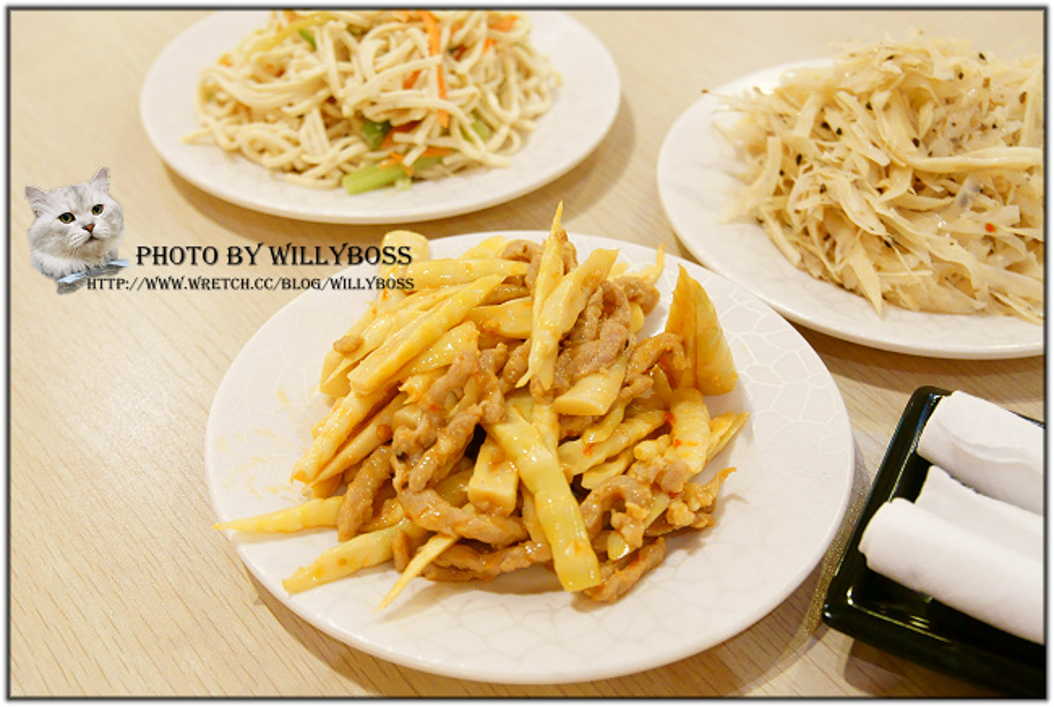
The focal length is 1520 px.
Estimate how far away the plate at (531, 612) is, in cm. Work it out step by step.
Endpoints: (203, 474), (855, 459)
Actual size ≈ 22.9 cm
Size in the image = √((855 - 203)² + (474 - 459)²) = 652 px
Depth = focal length × actual size / size in the image = 1520 × 22.9 / 652 = 53.4 cm
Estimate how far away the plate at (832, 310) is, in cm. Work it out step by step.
Endpoints: (758, 71), (995, 359)
Actual size ≈ 16.0 cm
Size in the image = √((995 - 758)² + (359 - 71)²) = 373 px
Depth = focal length × actual size / size in the image = 1520 × 16.0 / 373 = 65.2 cm
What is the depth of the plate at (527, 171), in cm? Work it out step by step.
Endpoints: (140, 115), (618, 115)
Actual size ≈ 22.5 cm
Size in the image = 618 - 140 = 478 px
Depth = focal length × actual size / size in the image = 1520 × 22.5 / 478 = 71.5 cm
